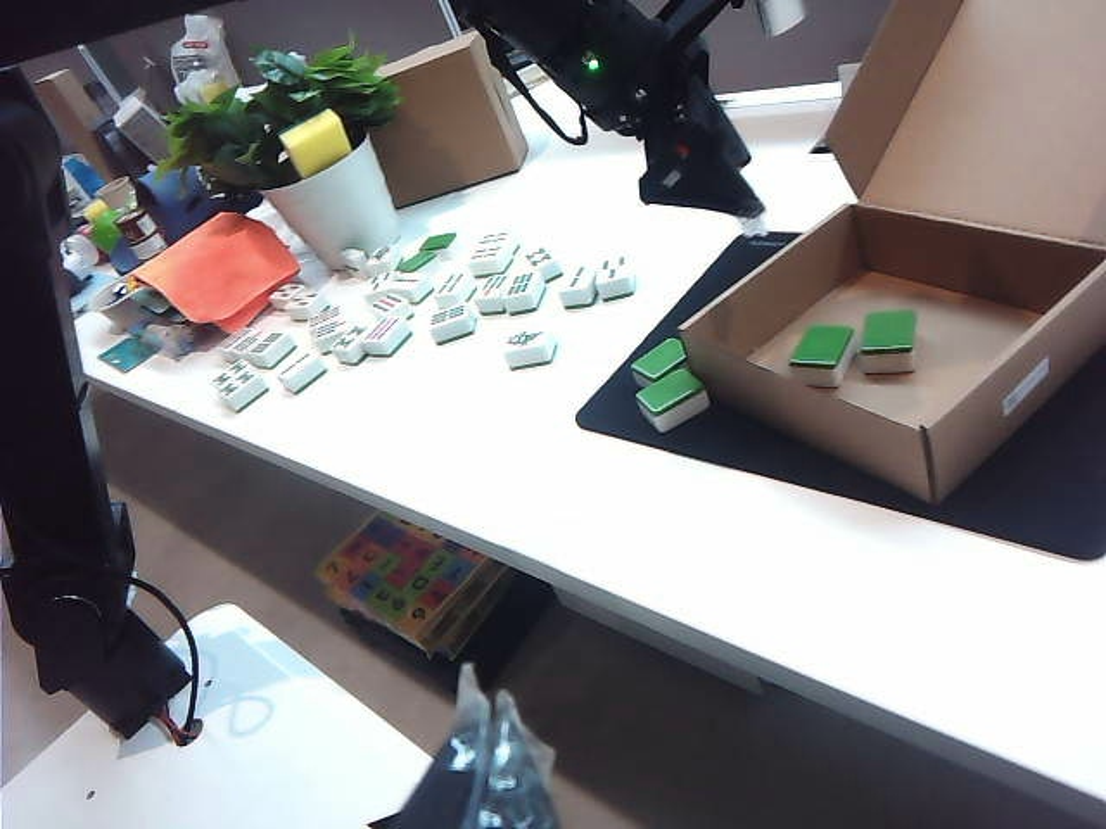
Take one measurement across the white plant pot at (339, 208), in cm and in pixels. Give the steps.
Real size: about 13.5 cm
Opposite edges: (297, 234), (386, 187)
Size in pixels = sqrt((386 - 297)^2 + (234 - 187)^2) = 101 px
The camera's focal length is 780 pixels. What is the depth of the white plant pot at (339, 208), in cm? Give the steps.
Depth = focal length * real size / size in pixels = 780 * 13.5 / 101 = 104.3 cm
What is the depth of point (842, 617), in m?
0.42
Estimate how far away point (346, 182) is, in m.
1.02
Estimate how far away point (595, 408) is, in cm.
63.5
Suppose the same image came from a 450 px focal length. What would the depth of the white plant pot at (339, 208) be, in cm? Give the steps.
Depth = focal length * real size / size in pixels = 450 * 13.5 / 101 = 60.1 cm
